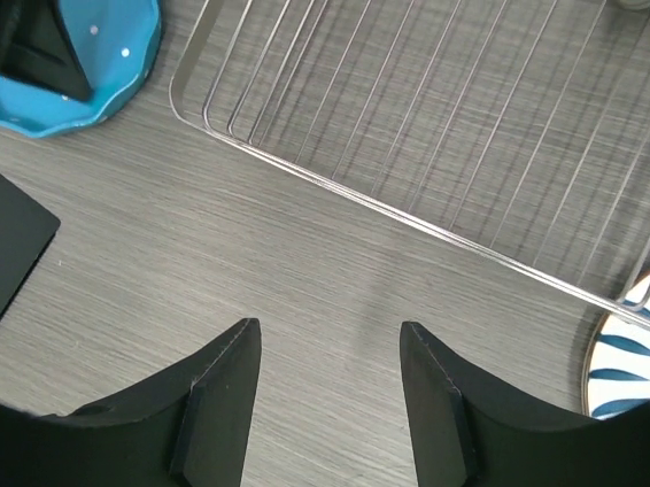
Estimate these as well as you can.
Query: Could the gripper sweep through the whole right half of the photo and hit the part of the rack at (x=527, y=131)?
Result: Yes.
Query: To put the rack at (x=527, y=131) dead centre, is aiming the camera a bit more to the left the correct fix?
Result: No.
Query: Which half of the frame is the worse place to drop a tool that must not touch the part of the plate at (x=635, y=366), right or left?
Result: Right.
